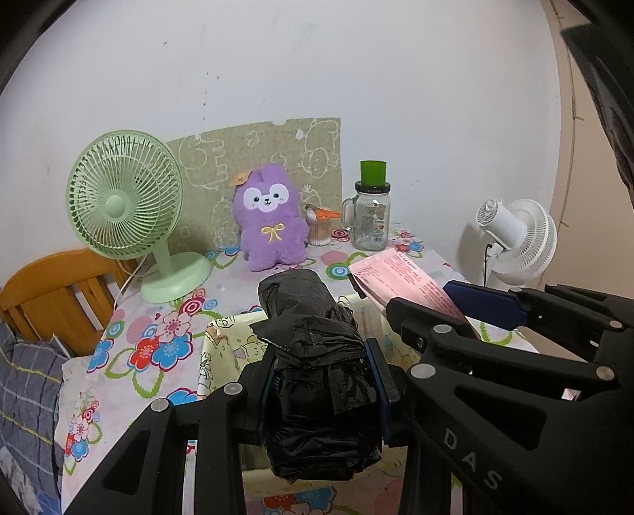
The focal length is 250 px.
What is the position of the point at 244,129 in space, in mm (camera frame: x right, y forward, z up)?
(-156, 477, 282)

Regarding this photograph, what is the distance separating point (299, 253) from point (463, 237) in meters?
0.615

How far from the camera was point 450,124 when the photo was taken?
1.857 feet

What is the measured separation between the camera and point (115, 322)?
35.6 cm

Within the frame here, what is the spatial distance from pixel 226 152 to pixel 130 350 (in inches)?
17.15

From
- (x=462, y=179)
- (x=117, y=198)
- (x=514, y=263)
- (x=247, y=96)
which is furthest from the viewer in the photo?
(x=462, y=179)

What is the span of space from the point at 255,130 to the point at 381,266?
0.474m

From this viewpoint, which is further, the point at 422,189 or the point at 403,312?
the point at 422,189

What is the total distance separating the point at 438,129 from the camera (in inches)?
22.37

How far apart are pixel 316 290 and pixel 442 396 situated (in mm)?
79

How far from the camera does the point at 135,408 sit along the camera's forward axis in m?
0.212

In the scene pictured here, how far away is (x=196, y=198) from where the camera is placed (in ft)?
1.699

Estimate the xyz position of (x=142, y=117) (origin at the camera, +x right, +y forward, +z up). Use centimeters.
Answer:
(-38.9, 38.9, 32.3)

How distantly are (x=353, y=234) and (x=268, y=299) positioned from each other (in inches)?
17.28

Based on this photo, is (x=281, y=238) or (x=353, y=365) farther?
(x=281, y=238)

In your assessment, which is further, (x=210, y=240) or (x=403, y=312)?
(x=210, y=240)

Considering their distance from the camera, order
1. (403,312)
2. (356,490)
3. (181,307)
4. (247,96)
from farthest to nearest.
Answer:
(247,96)
(181,307)
(356,490)
(403,312)

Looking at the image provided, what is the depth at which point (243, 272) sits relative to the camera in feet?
1.579

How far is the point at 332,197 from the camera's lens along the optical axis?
0.600m

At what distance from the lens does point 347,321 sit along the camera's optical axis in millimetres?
106

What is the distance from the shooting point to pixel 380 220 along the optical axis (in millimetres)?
493

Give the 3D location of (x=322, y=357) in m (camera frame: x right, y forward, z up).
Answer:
(0.002, 0.079, -0.033)

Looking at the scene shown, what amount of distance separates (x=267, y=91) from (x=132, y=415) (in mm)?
622
